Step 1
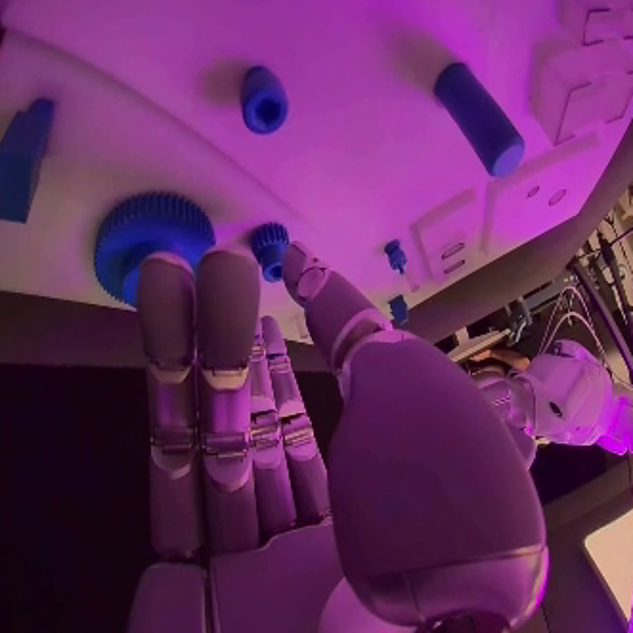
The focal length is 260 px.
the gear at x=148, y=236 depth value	9.5 centimetres.
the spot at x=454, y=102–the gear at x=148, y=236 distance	12.6 centimetres.
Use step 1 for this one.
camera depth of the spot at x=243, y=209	12.3 centimetres.
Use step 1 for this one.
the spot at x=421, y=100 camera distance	9.0 centimetres.
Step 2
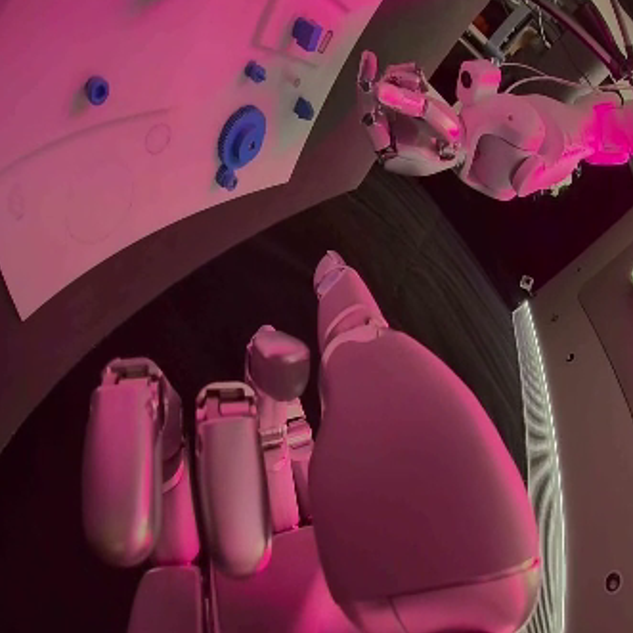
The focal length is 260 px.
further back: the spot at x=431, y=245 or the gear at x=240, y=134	The spot at x=431, y=245.
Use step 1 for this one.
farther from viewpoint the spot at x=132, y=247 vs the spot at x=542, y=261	The spot at x=542, y=261.
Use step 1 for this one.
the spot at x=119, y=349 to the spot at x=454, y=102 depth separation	9.1 centimetres.
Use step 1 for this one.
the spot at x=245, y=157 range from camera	9.4 centimetres.
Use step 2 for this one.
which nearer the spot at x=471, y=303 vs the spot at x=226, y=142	The spot at x=226, y=142.
